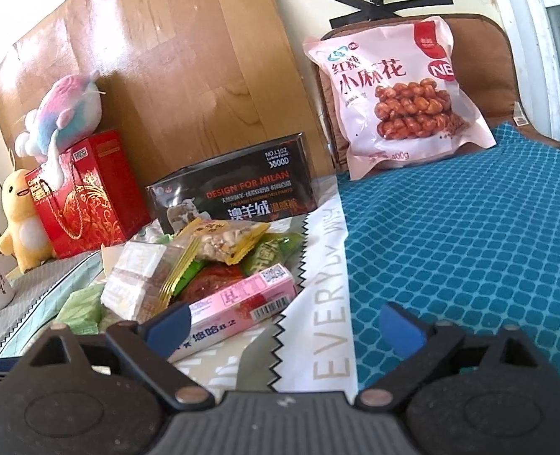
Is the point at (x=73, y=93) nearer the camera than the point at (x=129, y=412) is? Write 1 for yes and 0 for no.
0

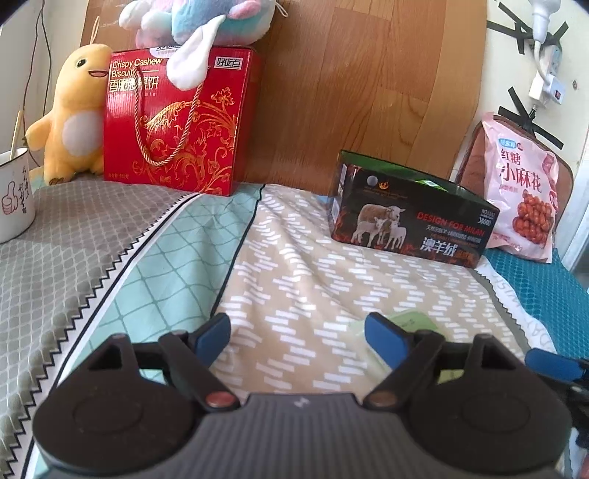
Is the point at (x=347, y=38) nearer the camera than the point at (x=342, y=302) is? Write 1 for yes and 0 for no.
0

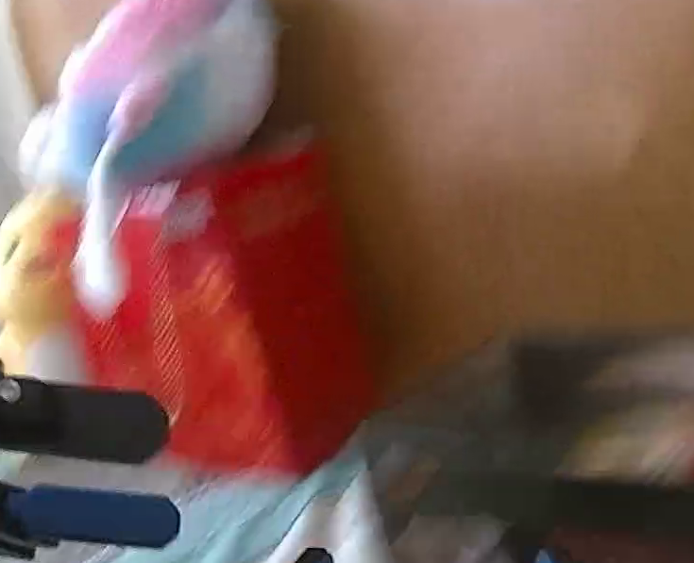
Is the point at (x=337, y=47) nearer the camera than the point at (x=624, y=298) is? Write 1 for yes and 0 for no.
0

